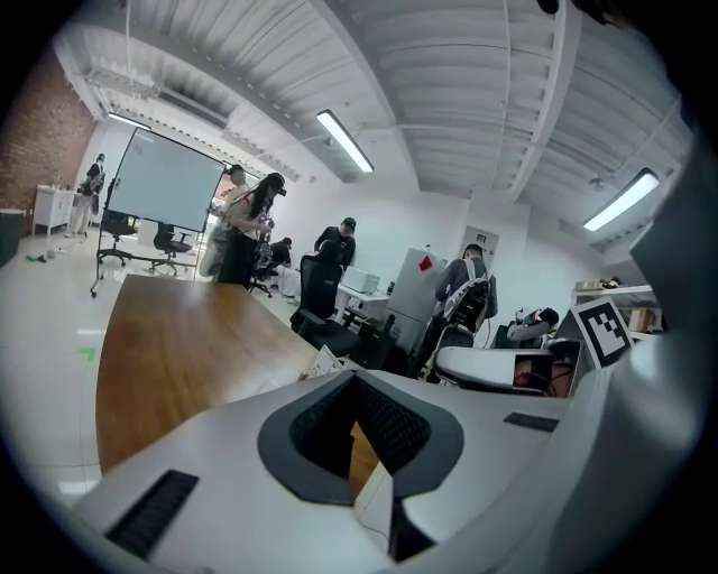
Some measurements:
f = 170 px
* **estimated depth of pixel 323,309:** 1.62 m
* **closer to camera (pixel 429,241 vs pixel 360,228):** pixel 429,241
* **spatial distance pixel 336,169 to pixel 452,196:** 2.53 m
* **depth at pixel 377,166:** 2.98 m
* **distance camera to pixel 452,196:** 2.63 m
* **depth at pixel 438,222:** 2.72 m
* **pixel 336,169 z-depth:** 3.40 m
